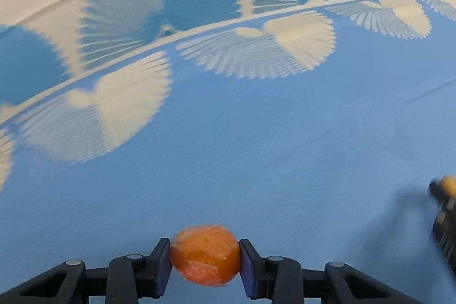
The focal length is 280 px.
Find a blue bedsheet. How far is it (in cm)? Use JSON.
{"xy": [252, 159], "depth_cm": 31.5}
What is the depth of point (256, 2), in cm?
41.3
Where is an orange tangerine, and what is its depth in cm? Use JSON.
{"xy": [204, 253], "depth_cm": 12.7}
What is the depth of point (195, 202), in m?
0.303
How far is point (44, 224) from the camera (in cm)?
32.3
